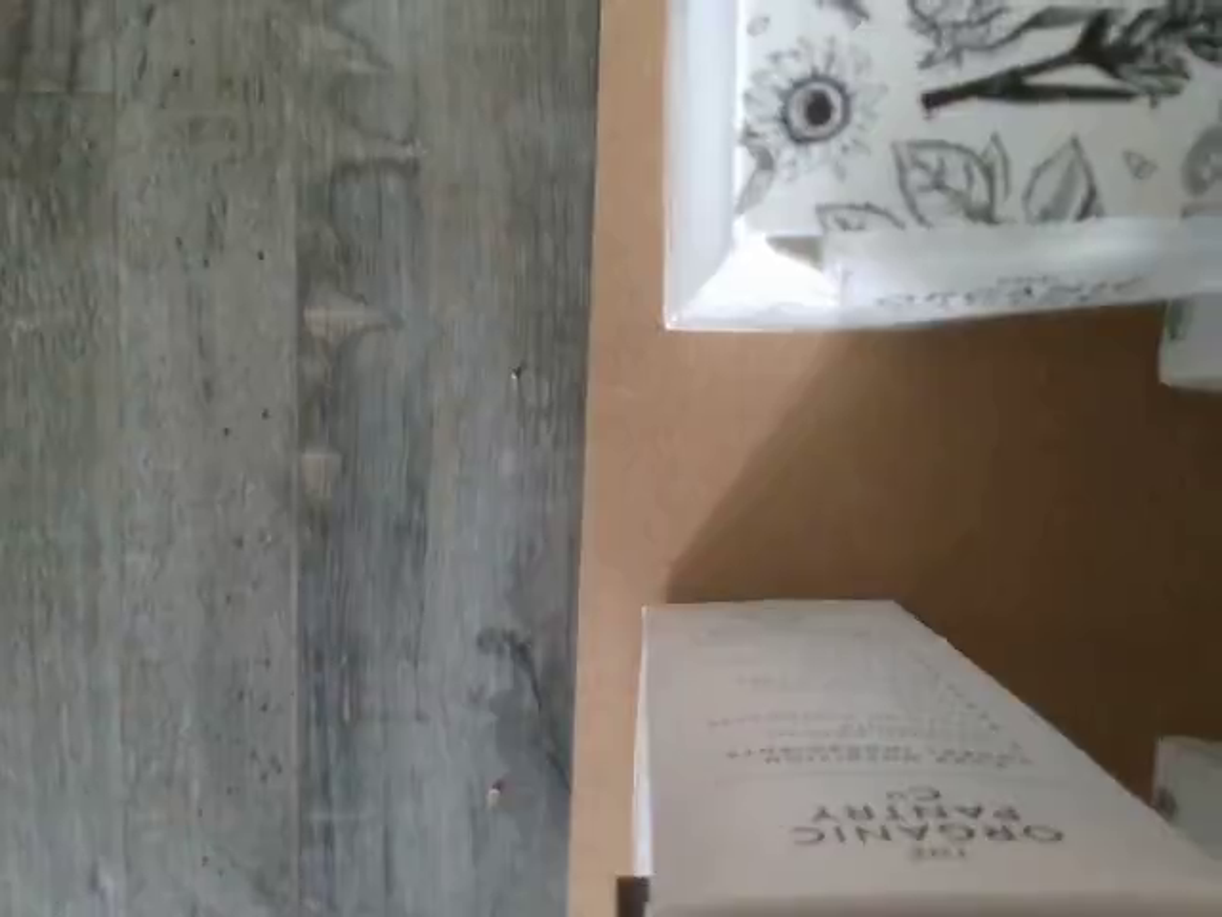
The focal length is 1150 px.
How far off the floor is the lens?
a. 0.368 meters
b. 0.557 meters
a.
